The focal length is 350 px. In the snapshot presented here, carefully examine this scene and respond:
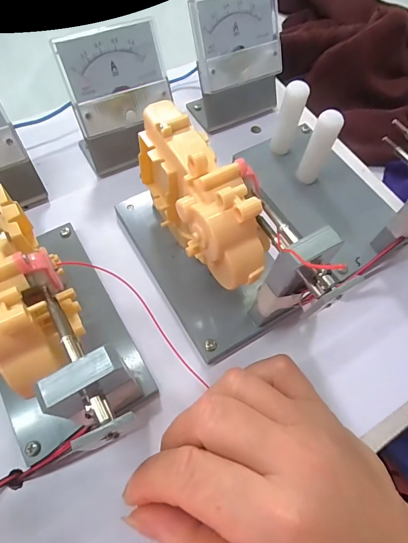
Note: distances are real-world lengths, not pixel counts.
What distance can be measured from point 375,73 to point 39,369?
1.414 feet

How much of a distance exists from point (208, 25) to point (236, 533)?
282 millimetres

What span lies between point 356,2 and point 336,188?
0.32 m

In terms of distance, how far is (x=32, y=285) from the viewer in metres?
0.14

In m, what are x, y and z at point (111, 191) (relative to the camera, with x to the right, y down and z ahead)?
(-0.066, -0.058, 0.253)

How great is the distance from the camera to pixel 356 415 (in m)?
0.19

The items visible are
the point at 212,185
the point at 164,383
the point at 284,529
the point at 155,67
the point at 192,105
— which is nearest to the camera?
the point at 284,529

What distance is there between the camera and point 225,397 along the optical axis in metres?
0.15

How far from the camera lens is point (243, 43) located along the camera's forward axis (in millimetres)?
255

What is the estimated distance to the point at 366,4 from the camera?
1.359 ft

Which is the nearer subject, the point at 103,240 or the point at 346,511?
the point at 346,511

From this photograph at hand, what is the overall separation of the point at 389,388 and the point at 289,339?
0.199 feet

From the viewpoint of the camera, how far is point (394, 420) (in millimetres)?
192

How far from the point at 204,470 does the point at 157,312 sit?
0.319ft

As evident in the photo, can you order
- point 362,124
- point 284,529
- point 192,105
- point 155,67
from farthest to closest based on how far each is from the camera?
point 362,124 > point 192,105 > point 155,67 > point 284,529

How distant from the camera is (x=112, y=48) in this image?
0.22 meters

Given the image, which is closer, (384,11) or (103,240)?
(103,240)

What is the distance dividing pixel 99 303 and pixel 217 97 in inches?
7.13

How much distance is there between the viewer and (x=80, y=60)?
212mm

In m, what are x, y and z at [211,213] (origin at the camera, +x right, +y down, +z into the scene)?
(0.003, -0.025, 0.153)

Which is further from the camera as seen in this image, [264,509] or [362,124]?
[362,124]

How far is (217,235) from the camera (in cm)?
15.3

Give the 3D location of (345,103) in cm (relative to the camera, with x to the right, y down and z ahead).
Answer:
(15.1, -17.9, 37.6)
